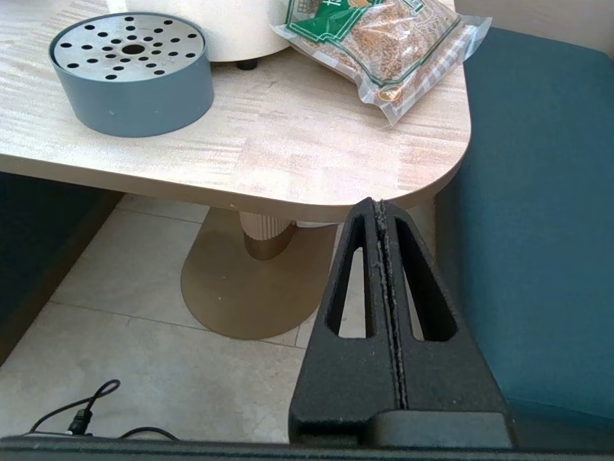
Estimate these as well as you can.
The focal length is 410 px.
Query: please estimate depth for the spot at (55, 319)
Result: Roughly 101.2 centimeters.
Query: Checking: how far is the spot at (543, 326) from my camera right now?
Result: 59.8 centimeters from the camera.
Query: Depth reading at the spot at (583, 422)?
Result: Estimated at 54.0 centimeters.
Query: Work out how far the spot at (77, 429) is from the camera's viewpoint.
Result: Roughly 82.9 centimeters from the viewpoint.
Query: How far apart, point to point, are the spot at (505, 235) and the spot at (55, 319)?
Result: Close to 101.4 centimeters.
Query: Please verify whether the lens is less than 160 centimeters from the spot at (505, 235).
Result: yes
Query: how far between the spot at (77, 429) and the spot at (583, 422)
Result: They're about 88.8 centimeters apart.
